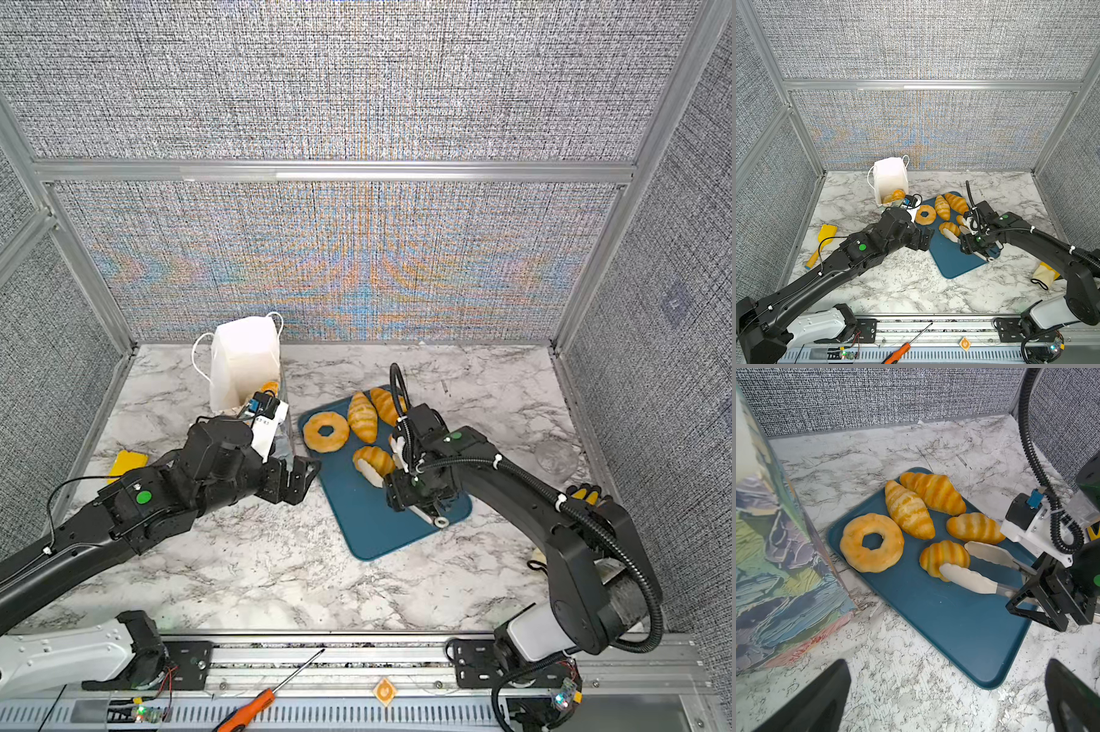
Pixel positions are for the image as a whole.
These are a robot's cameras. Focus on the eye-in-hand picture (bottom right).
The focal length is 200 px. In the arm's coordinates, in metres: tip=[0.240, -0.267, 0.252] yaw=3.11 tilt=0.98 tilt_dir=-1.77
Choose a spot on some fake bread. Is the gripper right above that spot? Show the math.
Fake bread: at (932, 494)
Where the gripper would land: (903, 672)
Gap right in the image ≈ 0.028 m
Gap up in the image ≈ 0.292 m
Image right, in the arm's axes = (cos(yaw), sin(yaw)) = (cos(3.11), sin(3.11)) = (-1.000, 0.032)
Image up, in the arm's axes = (-sin(yaw), cos(yaw)) = (-0.032, -1.000)
Move = gap right × image right + gap up × image up = 0.028 × (-1.000, 0.032) + 0.292 × (-0.032, -1.000) = (-0.037, -0.291) m
Goal = tip + move = (0.240, -0.267) + (-0.037, -0.291) = (0.203, -0.558) m
Distance to move = √((-0.037)² + (-0.291)²) = 0.293 m
Lined up (within 0.02 m)? 0.293 ≥ 0.02, so no
